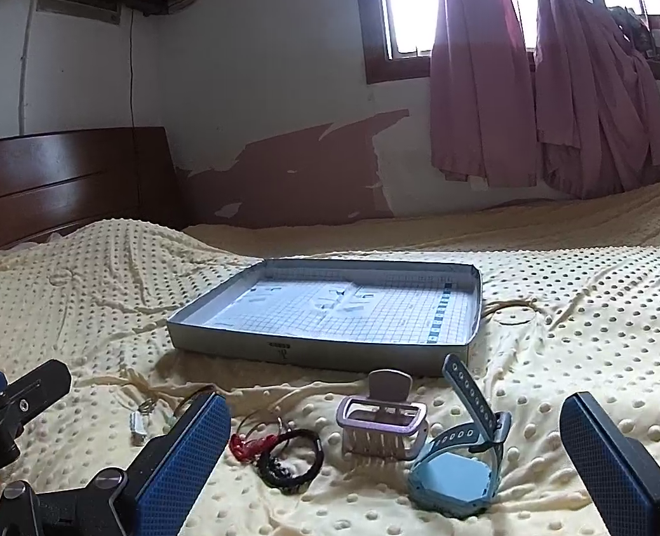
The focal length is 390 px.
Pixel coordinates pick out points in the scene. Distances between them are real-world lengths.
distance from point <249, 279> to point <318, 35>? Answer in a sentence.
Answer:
I'd say 1.08 meters.
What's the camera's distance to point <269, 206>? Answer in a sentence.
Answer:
Its depth is about 1.49 meters.
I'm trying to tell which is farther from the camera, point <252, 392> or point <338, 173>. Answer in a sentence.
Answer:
The farther one is point <338, 173>.
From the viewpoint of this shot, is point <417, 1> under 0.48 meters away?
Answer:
No.
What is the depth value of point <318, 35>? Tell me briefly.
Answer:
Approximately 1.25 meters.
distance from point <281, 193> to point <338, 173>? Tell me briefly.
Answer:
Looks like 0.24 meters.
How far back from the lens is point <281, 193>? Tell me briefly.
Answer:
1.46 meters or so.
